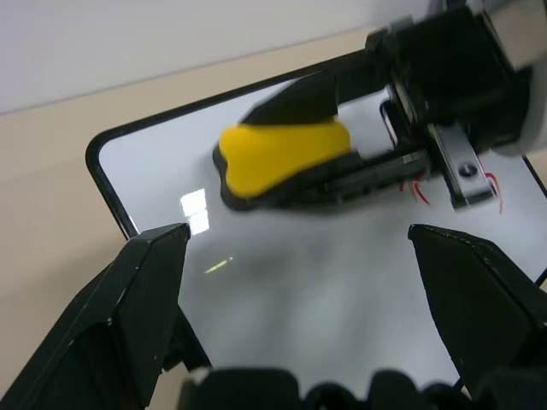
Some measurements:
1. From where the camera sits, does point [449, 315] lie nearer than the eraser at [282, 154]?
yes
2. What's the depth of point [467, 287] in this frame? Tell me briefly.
Close to 3.0 inches.
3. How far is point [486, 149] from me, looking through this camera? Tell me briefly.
Around 5.4 inches.
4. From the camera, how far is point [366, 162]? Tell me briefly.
Depth: 5.3 inches.
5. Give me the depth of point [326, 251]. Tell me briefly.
Close to 5.8 inches.
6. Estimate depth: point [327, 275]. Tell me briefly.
That's 5.7 inches.
